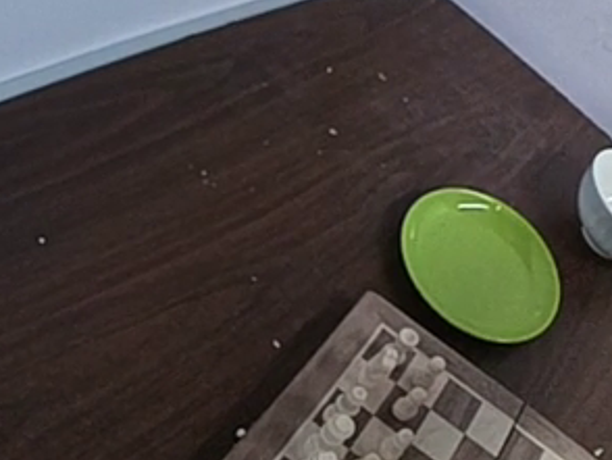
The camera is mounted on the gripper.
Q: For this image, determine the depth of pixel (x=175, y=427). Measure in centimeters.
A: 42.4 centimeters
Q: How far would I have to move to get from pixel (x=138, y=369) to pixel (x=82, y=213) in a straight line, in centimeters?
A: 12.8 centimeters
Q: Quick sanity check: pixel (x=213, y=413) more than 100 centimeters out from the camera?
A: No
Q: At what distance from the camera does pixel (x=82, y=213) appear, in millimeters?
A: 493 millimeters
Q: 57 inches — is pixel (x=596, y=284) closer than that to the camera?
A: Yes
